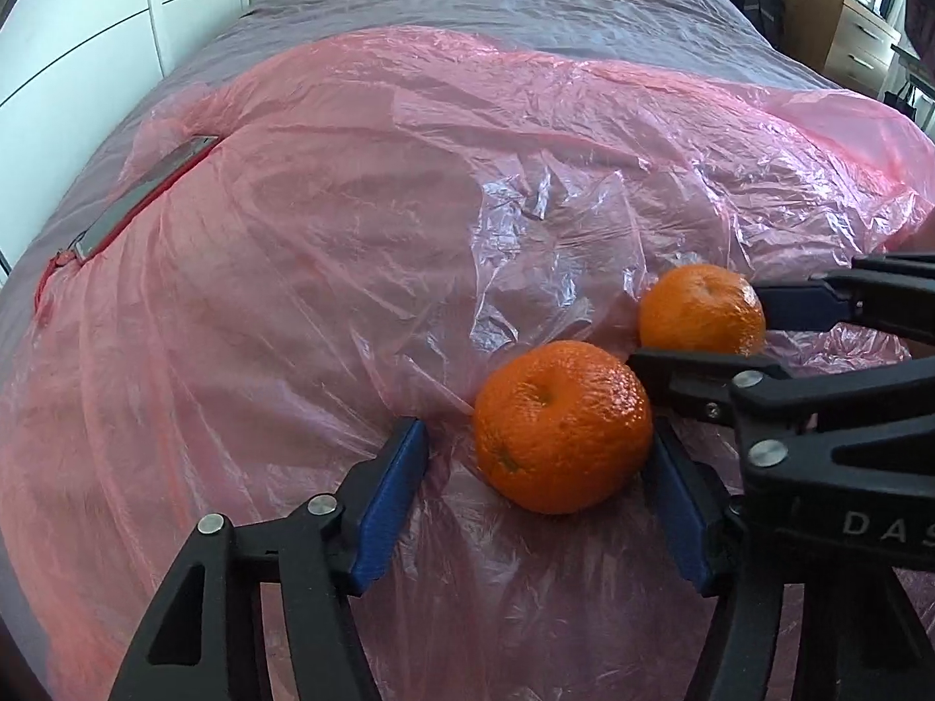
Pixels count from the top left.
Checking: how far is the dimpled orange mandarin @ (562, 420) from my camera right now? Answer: about 9.0 cm
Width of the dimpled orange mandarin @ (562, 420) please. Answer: about 4.5 cm
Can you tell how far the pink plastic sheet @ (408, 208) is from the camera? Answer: about 15.1 cm
